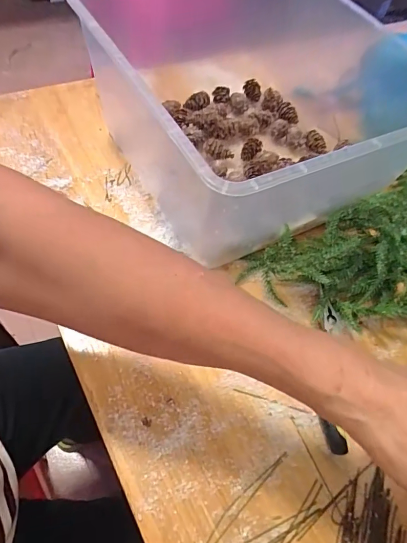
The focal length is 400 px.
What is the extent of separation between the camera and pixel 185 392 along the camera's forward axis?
0.34 metres

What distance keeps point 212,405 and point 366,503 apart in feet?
0.46

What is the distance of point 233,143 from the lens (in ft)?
1.68

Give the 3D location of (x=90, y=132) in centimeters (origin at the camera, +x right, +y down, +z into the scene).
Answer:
(-14.4, -17.7, 50.9)

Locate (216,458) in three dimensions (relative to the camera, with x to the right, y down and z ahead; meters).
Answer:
(0.011, 0.149, 0.311)

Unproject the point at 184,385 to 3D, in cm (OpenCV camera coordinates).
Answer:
(-1.7, 9.9, 34.0)

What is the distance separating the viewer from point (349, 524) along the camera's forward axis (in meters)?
0.30

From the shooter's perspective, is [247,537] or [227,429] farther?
[227,429]

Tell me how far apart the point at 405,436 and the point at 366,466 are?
15.2cm

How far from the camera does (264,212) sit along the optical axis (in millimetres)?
424

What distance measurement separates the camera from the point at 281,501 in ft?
0.98

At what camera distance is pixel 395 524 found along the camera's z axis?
30.0cm

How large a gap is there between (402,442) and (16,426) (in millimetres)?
506

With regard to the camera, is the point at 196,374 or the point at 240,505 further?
the point at 196,374

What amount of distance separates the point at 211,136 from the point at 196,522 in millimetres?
410

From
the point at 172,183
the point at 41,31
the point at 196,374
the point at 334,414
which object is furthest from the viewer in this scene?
the point at 41,31

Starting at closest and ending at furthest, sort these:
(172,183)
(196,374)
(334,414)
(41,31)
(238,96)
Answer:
(334,414)
(196,374)
(172,183)
(238,96)
(41,31)

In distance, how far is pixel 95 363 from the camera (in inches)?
13.40

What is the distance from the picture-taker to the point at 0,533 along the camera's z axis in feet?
1.11

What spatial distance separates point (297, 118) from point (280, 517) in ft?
1.54

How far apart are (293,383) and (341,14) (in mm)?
583

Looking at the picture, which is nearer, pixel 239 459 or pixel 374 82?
pixel 239 459

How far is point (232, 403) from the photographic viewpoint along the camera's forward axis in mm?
336
